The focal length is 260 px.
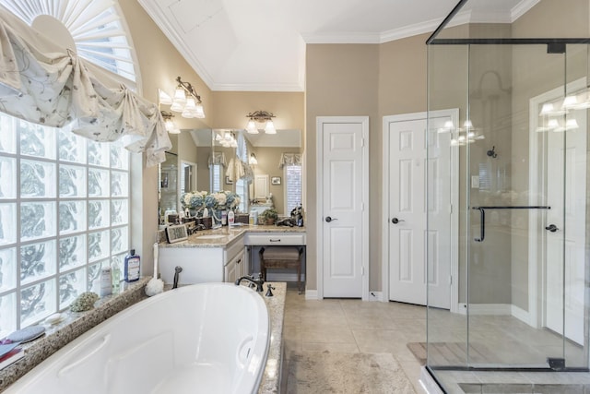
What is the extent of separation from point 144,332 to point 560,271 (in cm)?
298

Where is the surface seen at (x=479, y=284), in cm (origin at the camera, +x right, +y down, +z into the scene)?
(167, 79, 232)

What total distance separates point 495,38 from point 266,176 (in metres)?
2.80

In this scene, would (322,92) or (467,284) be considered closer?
(467,284)

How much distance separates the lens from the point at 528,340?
200 cm

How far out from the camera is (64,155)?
146 centimetres

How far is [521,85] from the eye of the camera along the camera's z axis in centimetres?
223

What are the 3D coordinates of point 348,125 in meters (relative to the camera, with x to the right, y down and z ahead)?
(0.62, -0.84, 3.00)

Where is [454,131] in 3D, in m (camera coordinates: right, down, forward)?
(1.50, -0.62, 2.43)

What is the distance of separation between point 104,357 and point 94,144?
1.27m

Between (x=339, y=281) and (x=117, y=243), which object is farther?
(x=339, y=281)

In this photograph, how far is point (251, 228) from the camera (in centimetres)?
326

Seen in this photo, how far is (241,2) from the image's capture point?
8.06 feet

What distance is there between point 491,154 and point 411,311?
1.74m

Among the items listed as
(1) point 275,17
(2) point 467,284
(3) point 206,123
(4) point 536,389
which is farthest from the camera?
(3) point 206,123

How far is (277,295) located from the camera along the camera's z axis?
6.07 feet

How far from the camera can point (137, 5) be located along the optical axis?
1904mm

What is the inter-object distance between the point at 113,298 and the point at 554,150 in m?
3.33

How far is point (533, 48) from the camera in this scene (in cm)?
214

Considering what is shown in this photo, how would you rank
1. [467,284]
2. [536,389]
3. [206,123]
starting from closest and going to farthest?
[536,389] → [467,284] → [206,123]

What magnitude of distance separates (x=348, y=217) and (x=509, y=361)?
176 cm

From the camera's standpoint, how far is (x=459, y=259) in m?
2.54

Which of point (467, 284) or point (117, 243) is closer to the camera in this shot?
point (117, 243)
